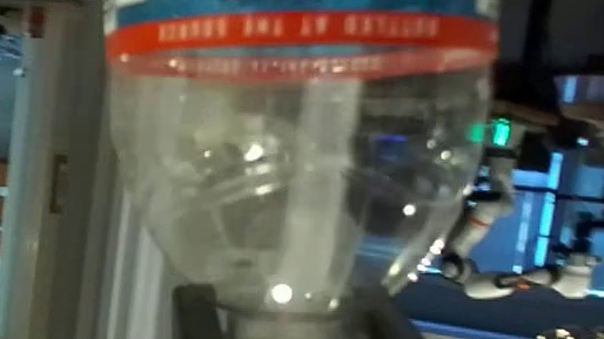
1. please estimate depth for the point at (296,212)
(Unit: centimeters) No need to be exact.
About 14 centimeters.
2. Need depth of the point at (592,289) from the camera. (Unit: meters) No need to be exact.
Around 3.96 meters.
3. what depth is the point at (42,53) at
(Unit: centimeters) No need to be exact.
Depth: 346 centimeters.
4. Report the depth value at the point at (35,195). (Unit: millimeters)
The point at (35,195) sits about 3563 millimeters away.
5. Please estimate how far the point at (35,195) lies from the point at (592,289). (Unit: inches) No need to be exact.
My estimate is 95 inches.
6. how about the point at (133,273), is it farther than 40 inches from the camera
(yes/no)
yes
